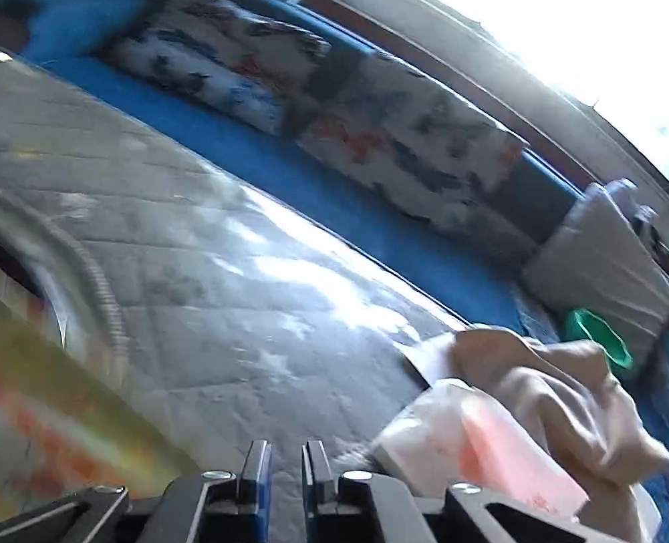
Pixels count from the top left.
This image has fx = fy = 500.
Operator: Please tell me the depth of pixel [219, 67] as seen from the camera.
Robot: Approximately 154.5 centimetres
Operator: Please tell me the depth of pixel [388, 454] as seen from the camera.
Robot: Approximately 26.9 centimetres
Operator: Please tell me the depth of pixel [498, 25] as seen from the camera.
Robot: Approximately 229.8 centimetres
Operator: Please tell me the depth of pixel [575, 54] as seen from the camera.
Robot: Approximately 228.1 centimetres
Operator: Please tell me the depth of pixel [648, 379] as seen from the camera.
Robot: Approximately 161.4 centimetres
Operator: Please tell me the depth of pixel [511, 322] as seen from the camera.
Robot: Approximately 141.0 centimetres
